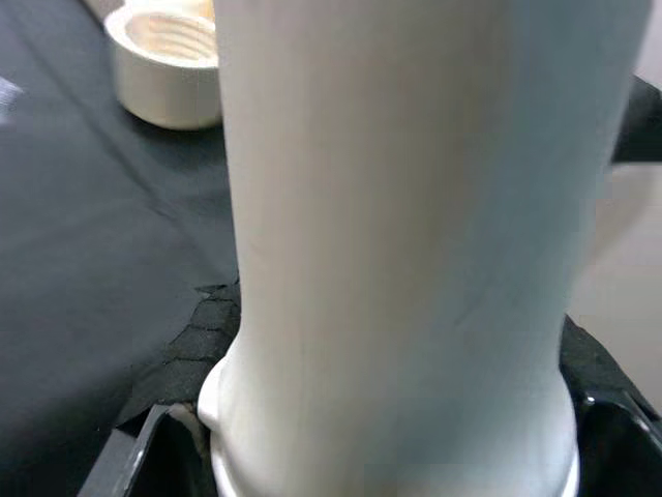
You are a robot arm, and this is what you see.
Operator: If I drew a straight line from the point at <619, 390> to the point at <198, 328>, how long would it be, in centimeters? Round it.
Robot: ~7 cm
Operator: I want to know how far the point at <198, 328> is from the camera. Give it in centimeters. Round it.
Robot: 8 cm.
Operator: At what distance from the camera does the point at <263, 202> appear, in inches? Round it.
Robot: About 2 in from the camera.
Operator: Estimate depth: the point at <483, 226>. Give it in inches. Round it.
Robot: Roughly 2 in from the viewpoint.
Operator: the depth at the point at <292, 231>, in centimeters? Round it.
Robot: I'd estimate 5 cm.
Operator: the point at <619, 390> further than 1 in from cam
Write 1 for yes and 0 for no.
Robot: 1
